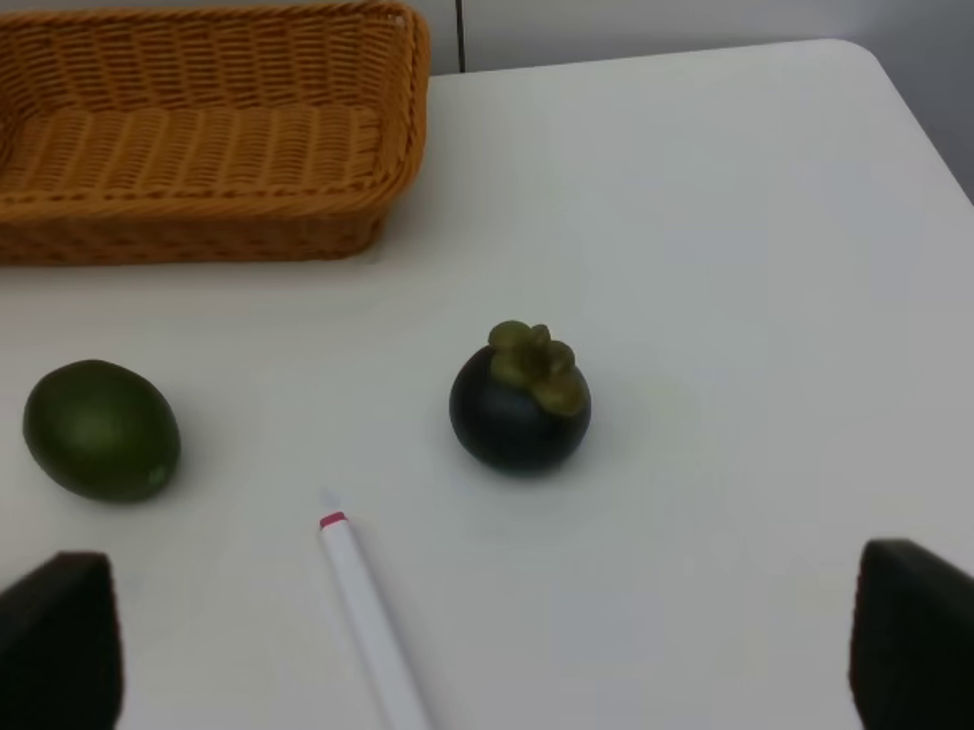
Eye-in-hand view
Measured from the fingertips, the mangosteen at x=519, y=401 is 28 cm away.
